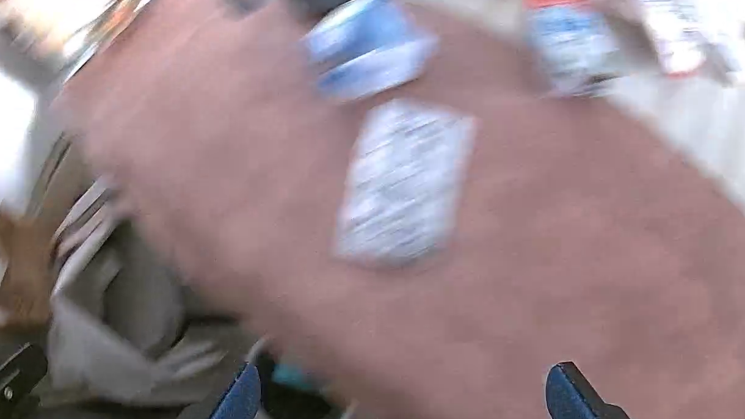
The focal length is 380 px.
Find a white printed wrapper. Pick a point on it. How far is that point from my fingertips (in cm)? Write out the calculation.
Where the fingertips would meet: pixel (403, 363), depth: about 12.9 cm
White printed wrapper: pixel (406, 172), depth: about 26.5 cm
Forward = object depth - fingertip depth = 26.5 - 12.9 = 13.6 cm
Right of the fingertips: about 0.4 cm
Down from the fingertips: about -9.8 cm
Total distance = sqrt(forward^2 + right^2 + down^2) = sqrt(13.6^2 + 0.4^2 + (-9.8)^2) = 16.8 cm
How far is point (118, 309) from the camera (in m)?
0.619
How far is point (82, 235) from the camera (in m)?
0.536
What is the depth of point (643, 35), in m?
0.258
